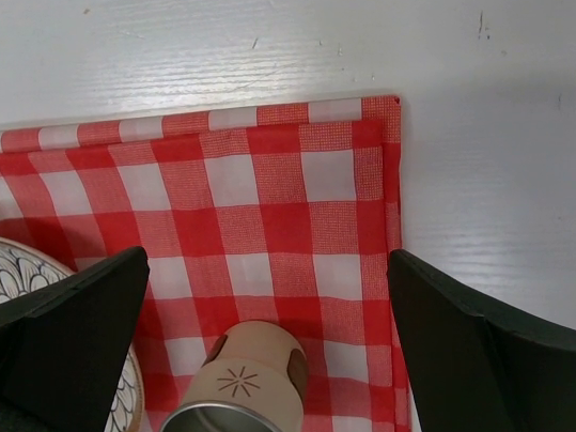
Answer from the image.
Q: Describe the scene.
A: A red and white checked cloth lies on a pale, scuffed surface between two dark gripper fingers. A beige, cup-like object with a dark starburst mark is at the bottom, over the cloth. Part of a round, light-coloured item with a dark pattern and a tan rim shows at the left edge.
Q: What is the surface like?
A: It is a pale, slightly shiny surface with some dark scuffs and marks.
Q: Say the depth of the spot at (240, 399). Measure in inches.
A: 8 inches
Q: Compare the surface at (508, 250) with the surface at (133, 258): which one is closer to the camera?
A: the surface at (133, 258)
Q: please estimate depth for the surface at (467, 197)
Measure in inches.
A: 9 inches
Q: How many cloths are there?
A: There is one cloth.
